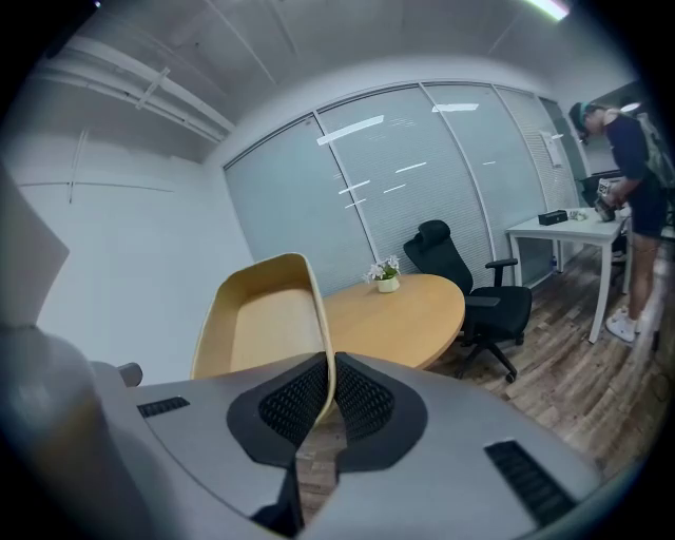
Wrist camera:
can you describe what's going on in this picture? a gripper is holding a tan, open bin or tray up in an office-like room with frosted glass panels and a wood-look floor. there's a round-edged wooden table with a potted plant and a black office chair next to it. off to the right, someone in a cap and dark shorts is standing at a white table, looking down at something in their hands.
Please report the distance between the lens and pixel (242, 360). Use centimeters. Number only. 13.3
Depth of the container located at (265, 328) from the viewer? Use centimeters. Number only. 14.9
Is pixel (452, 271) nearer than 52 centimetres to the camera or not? no
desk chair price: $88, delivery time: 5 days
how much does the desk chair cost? the desk chair costs $88.
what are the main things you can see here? a tan bin, wooden table, potted flowers, black office chair, white table, person, glass panels
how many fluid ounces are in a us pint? 16 fluid ounces
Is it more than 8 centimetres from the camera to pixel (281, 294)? yes
